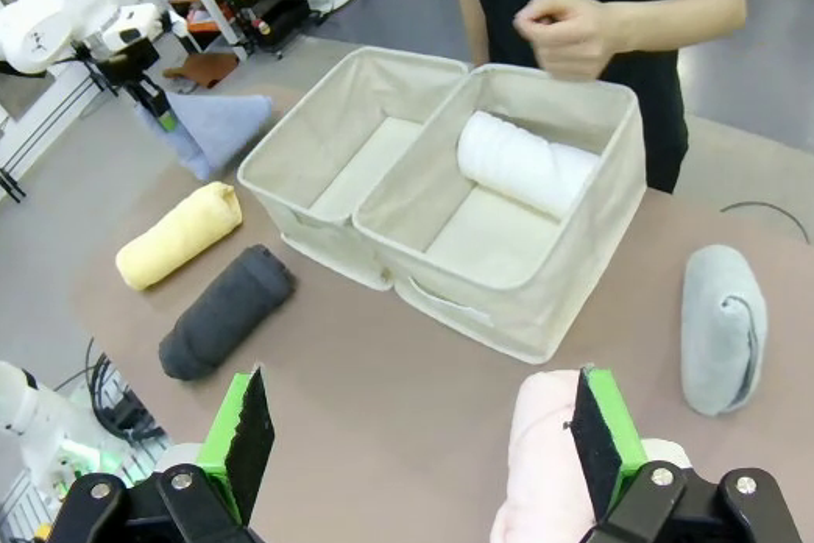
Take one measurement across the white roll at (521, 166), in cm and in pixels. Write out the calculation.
Actual size ≈ 8.1 cm
Edge pixels: (508, 197), (535, 135)
Size in the image = √((535 - 508)² + (197 - 135)²) = 68 px
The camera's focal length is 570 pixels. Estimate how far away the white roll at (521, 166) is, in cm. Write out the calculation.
Distance from the camera = focal length · actual size / size in the image = 570 · 8.1 / 68 = 67.9 cm
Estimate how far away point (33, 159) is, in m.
3.566
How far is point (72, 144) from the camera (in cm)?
345.6
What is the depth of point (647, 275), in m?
0.592
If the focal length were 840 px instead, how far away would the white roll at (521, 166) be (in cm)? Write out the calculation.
Distance from the camera = focal length · actual size / size in the image = 840 · 8.1 / 68 = 100.1 cm
